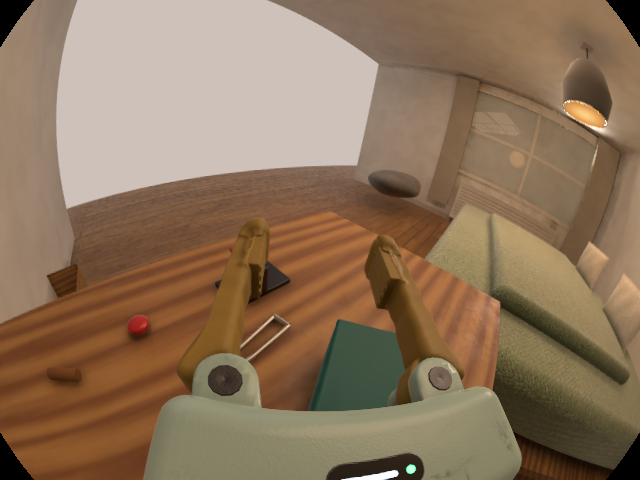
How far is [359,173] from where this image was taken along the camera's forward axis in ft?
15.376

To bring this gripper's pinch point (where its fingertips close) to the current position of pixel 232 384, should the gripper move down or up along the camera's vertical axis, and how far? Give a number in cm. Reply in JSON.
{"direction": "down", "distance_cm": 3.1}

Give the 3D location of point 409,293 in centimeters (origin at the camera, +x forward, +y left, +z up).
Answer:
(9.7, -4.1, -2.5)

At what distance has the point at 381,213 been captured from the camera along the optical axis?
10.368 feet

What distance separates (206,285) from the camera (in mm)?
353

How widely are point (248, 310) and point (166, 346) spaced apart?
0.141m

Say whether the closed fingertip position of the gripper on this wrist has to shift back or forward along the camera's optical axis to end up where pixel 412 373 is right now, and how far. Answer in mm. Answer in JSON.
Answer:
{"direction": "back", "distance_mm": 75}

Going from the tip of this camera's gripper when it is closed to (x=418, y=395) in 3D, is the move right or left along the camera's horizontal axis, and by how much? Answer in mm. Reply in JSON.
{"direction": "right", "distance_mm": 29}

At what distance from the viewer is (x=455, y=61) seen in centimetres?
220.4

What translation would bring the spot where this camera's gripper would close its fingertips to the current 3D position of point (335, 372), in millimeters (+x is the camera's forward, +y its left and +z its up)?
(46, -14, -116)

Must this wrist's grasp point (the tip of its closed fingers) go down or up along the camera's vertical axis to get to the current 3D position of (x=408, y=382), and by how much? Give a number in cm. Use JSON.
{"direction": "down", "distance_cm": 4.1}

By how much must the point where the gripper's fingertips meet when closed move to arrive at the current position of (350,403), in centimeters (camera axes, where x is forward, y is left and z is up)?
(2.0, -2.6, -13.4)

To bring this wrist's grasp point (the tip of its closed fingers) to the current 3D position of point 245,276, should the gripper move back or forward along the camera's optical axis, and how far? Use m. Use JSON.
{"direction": "back", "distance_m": 0.046}

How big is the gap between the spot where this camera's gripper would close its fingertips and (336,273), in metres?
0.328

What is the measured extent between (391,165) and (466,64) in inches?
96.81

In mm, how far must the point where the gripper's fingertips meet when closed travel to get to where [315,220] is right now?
532

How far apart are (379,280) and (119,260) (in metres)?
2.014

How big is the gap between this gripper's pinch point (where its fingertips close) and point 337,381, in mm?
128

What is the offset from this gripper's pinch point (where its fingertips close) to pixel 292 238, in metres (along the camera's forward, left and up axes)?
(0.412, 0.067, 0.009)

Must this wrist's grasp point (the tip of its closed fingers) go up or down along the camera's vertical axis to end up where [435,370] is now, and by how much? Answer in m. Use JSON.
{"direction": "down", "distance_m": 0.037}
